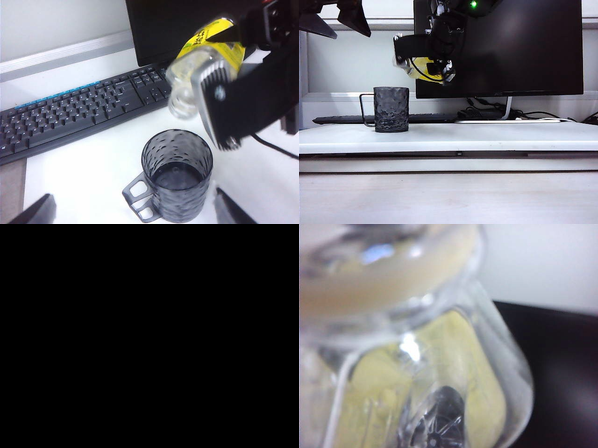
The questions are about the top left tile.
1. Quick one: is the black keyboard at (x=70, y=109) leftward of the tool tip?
Yes.
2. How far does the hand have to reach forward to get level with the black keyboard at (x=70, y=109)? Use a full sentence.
The along-axis distance from the fingertips to the black keyboard at (x=70, y=109) works out to 0.300 m.
